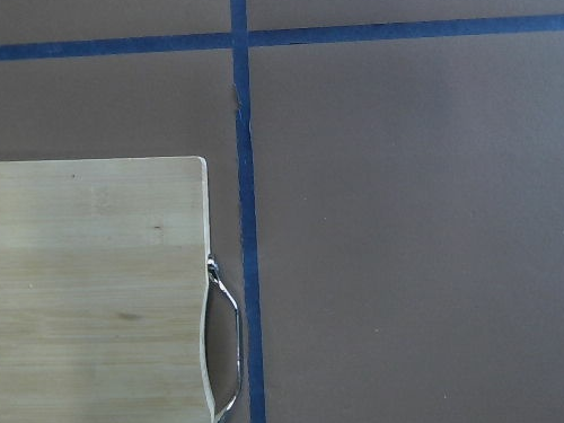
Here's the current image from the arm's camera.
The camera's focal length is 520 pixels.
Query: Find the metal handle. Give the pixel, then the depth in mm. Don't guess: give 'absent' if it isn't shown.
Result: (x=238, y=355), 343 mm
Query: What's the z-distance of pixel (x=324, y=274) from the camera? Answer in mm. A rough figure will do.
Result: approx. 341 mm
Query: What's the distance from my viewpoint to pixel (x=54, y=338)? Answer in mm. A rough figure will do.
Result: approx. 336 mm
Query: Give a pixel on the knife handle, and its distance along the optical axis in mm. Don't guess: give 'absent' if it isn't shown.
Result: absent
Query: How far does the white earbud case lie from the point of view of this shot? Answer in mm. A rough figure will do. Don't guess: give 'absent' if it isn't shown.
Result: absent
